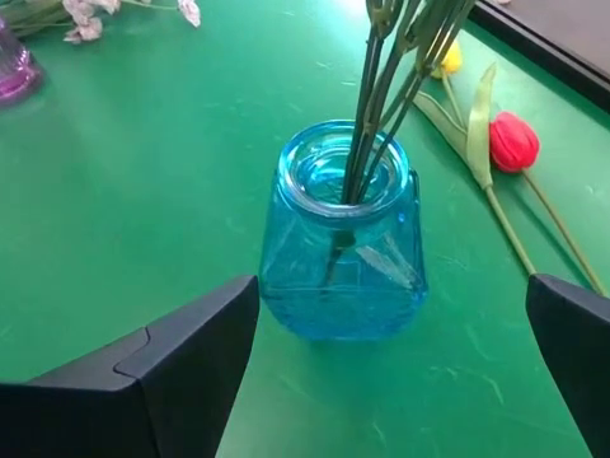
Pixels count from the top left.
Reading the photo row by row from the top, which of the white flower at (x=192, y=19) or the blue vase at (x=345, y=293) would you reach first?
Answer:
the white flower
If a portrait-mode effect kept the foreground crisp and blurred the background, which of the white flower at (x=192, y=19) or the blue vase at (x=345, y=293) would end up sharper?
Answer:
the blue vase
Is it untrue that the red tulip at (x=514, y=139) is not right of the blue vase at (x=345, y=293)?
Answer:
yes
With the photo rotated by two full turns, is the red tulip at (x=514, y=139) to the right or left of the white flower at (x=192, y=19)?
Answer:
right
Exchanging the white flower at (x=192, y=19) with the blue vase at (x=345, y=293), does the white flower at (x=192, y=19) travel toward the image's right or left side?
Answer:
right
